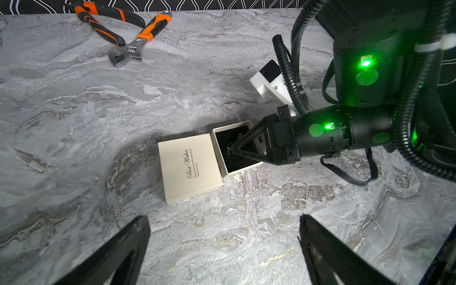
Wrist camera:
<question>If the camera wanted to lean toward the wrench near x=140, y=42, which way would it lean, right or left?</question>
<answer>left</answer>
<question>Suppose you stand behind the camera facing the same way. Which shoulder, left or right, is the wrench near x=140, y=42 closer to?</question>
<answer>left</answer>
<question>Would a camera move just long enough to touch the sleeve near x=189, y=167 be too short to touch the wrench near x=140, y=42?</question>
<answer>yes</answer>
